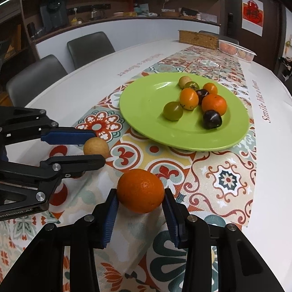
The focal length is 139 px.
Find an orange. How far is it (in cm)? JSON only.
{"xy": [140, 191], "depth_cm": 9.3}
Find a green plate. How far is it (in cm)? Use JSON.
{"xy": [145, 105], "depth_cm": 21.5}
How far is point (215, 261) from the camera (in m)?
0.088
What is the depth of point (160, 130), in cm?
16.8
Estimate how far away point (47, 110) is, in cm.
27.0
